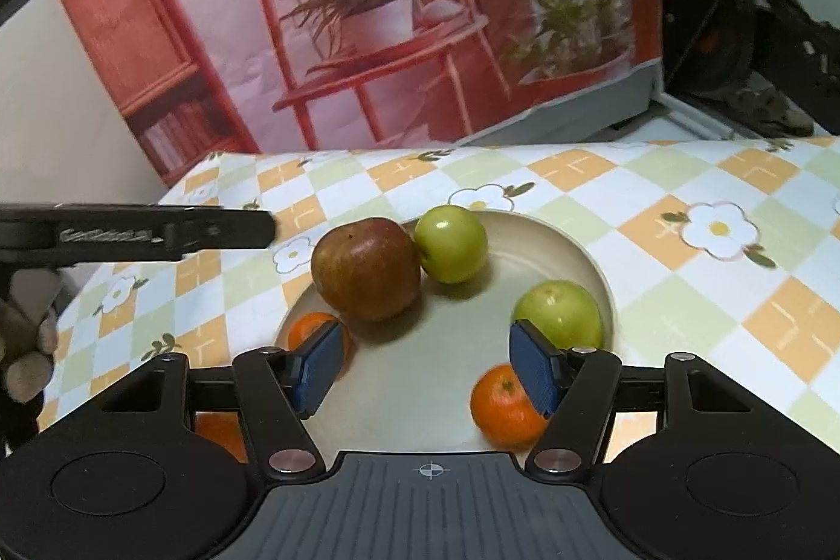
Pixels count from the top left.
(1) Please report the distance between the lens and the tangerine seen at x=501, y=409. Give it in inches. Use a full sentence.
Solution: The estimated depth of the tangerine seen at x=501, y=409 from the camera is 7.2 inches.
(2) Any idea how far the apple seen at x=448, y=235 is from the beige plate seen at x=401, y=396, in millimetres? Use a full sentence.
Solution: The estimated distance from the beige plate seen at x=401, y=396 to the apple seen at x=448, y=235 is 96 millimetres.
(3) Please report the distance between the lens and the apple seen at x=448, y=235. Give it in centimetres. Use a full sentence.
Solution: From where the picture was taken, the apple seen at x=448, y=235 is about 26.4 centimetres away.
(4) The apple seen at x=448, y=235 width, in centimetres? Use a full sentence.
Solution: To fit around the apple seen at x=448, y=235, the fingers should spread 4.1 centimetres.
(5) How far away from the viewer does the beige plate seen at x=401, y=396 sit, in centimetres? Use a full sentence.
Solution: In this image, the depth of the beige plate seen at x=401, y=396 is roughly 23.5 centimetres.
